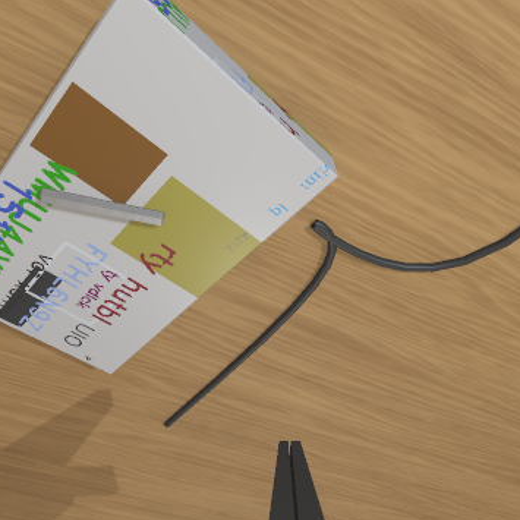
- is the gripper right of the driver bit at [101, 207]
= yes
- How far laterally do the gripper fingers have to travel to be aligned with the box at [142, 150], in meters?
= left by 0.045
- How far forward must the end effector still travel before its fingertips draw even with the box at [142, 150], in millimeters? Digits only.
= 74
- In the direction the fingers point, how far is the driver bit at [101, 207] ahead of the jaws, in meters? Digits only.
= 0.070
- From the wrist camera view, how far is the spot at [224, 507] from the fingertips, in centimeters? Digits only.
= 27.8
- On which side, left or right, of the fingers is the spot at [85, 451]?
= left
